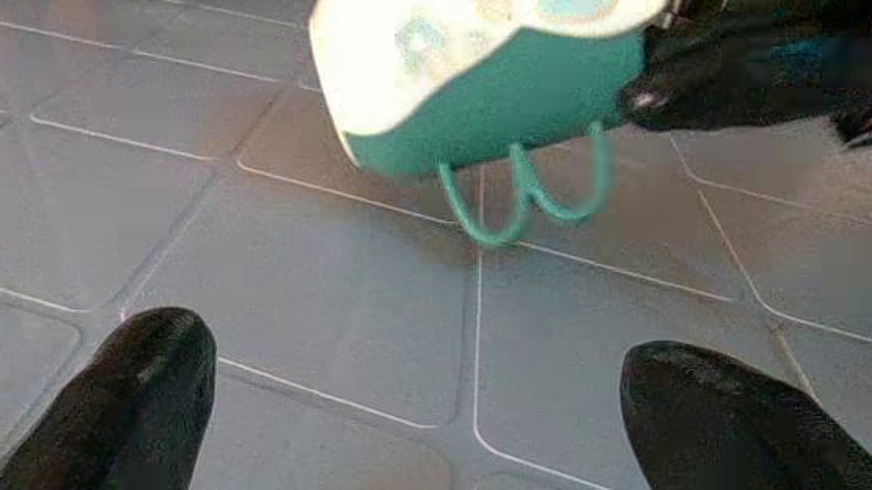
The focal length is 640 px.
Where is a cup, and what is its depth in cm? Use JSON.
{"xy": [494, 63], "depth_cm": 18.3}
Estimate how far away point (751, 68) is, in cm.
16.7
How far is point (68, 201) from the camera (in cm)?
23.6
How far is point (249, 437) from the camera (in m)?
0.160
